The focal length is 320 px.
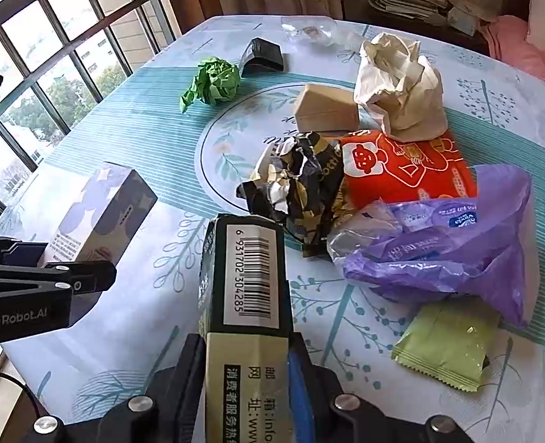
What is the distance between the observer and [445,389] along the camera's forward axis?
15.8cm

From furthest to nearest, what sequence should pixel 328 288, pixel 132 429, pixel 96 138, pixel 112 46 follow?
pixel 112 46
pixel 96 138
pixel 328 288
pixel 132 429

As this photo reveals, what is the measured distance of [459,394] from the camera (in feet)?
0.508

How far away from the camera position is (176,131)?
339 mm

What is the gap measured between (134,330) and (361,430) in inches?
7.66

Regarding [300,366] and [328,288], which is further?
[328,288]

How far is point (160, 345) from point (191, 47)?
48.3 centimetres

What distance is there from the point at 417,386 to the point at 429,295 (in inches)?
2.23

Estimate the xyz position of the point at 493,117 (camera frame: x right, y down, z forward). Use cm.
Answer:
(25.2, -12.4, 29.0)

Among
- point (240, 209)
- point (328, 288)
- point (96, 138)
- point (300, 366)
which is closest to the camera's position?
point (300, 366)

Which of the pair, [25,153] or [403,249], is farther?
[25,153]

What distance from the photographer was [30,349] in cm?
20.9

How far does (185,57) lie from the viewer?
1.515ft

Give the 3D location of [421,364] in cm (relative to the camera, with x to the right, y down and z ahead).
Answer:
(9.1, 8.2, 16.4)

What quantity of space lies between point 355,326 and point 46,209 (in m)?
0.346

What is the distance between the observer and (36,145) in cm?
56.8

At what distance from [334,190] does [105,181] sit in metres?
0.144

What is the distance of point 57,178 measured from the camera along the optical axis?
0.340m

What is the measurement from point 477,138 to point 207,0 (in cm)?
83.6

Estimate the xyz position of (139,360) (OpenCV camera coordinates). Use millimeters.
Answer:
(-93, 96, 197)

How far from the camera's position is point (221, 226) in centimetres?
12.6

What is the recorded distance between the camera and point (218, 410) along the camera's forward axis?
0.089m

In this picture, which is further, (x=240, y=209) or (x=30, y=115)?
(x=30, y=115)
